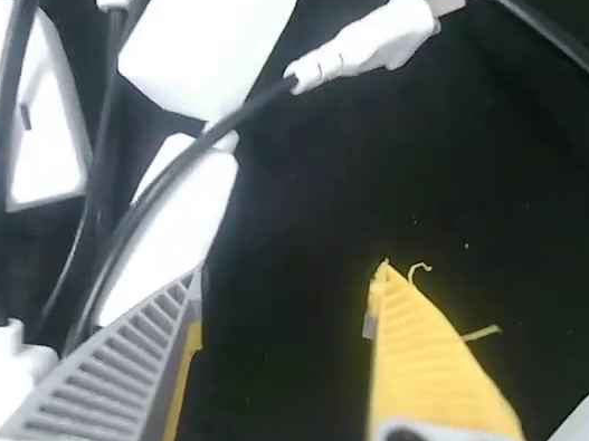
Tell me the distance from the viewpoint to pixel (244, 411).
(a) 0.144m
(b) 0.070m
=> a
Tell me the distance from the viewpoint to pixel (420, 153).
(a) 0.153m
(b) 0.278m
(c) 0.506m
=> a
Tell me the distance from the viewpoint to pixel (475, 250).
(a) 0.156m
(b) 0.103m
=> a
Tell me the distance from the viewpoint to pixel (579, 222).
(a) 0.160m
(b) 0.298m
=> a
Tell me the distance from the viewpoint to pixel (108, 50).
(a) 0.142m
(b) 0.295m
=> a
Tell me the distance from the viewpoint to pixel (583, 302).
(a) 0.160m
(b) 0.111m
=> a
